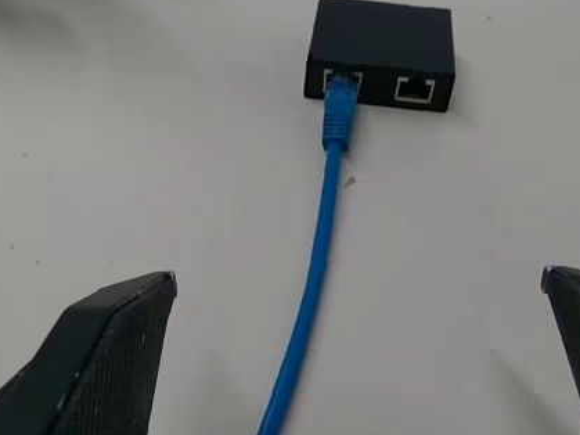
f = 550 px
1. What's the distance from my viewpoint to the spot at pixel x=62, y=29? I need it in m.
0.235 m.
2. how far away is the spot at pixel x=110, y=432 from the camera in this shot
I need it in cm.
7.0 cm.
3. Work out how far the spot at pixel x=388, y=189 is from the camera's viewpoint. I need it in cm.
18.3 cm.
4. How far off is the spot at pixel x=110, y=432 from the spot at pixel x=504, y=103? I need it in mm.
196 mm.
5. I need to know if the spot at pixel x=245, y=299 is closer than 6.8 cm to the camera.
No.
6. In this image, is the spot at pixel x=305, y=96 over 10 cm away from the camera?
Yes.
